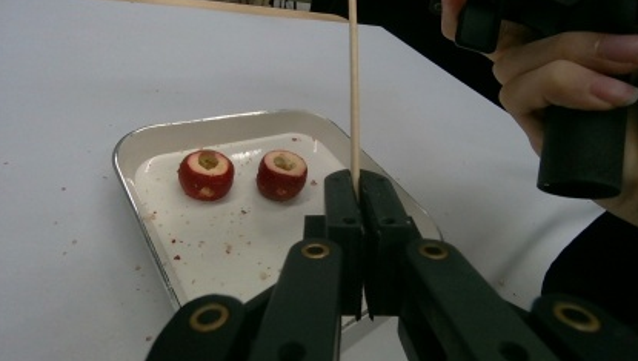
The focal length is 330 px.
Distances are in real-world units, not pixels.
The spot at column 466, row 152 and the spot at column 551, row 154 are 231mm apart.
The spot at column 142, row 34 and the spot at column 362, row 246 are 326mm apart.
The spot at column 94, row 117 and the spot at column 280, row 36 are 263mm apart.
